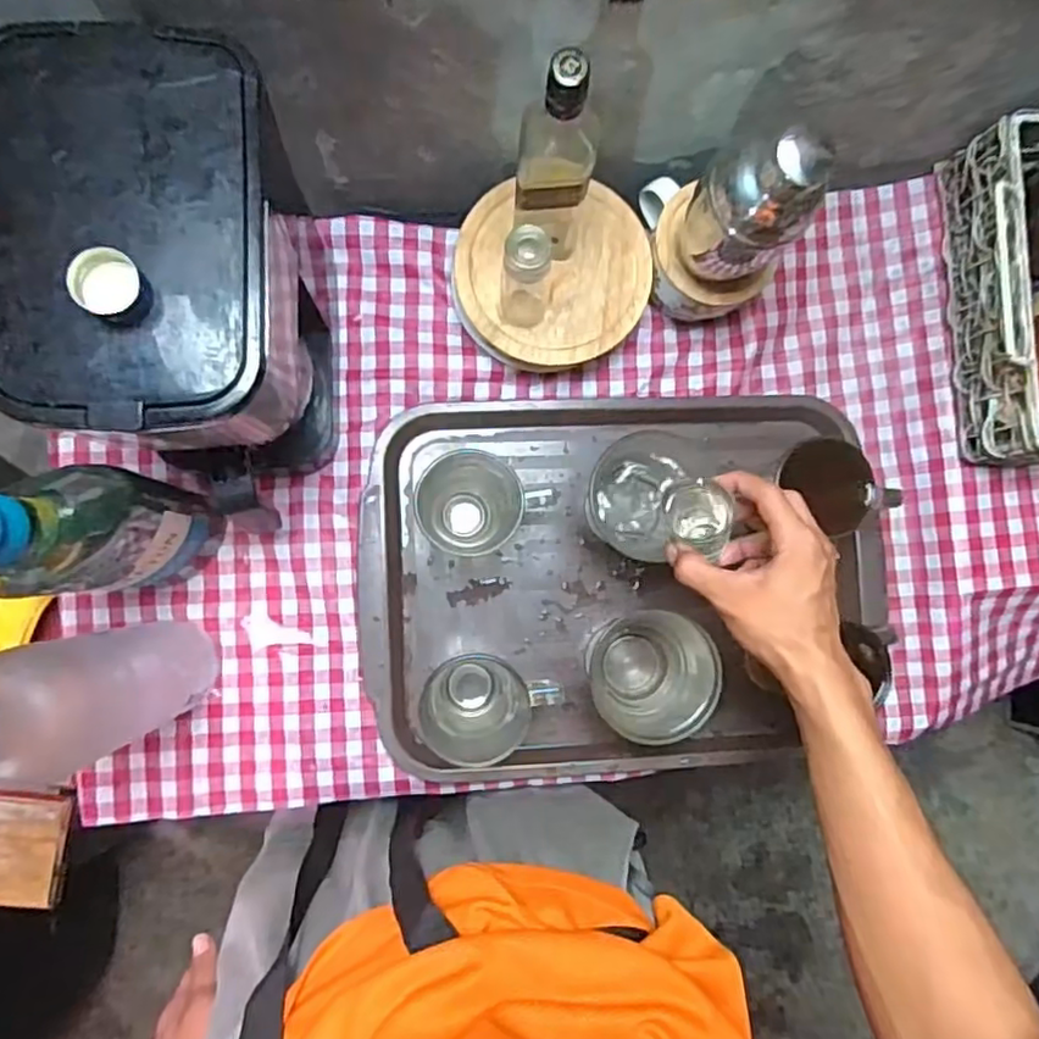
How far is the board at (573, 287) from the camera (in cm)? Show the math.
Edges: (450, 277), (653, 277)
Actual span ≈ 16.1 cm
Apparent span = 653 − 450 = 203 px
Focal length ≈ 730 px
Depth = focal length × actual span ÷ apparent span = 730 × 16.1 ÷ 203 = 57.9 cm
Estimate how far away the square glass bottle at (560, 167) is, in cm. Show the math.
Edges: (571, 47), (552, 259)
Actual span ≈ 14.2 cm
Apparent span = √((571 − 552)² + (259 − 47)²) = 213 px
Depth = focal length × actual span ÷ apparent span = 730 × 14.2 ÷ 213 = 48.7 cm
